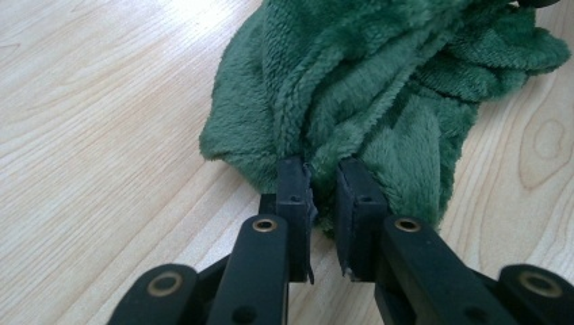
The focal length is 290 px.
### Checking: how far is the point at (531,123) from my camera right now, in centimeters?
It's 15 centimeters away.

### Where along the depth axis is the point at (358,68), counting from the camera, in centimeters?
Somewhere near 10 centimeters.

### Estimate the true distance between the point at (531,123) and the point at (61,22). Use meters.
I'd say 0.28 meters.

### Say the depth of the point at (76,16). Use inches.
Maybe 7 inches.

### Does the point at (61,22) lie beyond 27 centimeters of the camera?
no

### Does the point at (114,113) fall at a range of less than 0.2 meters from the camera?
yes

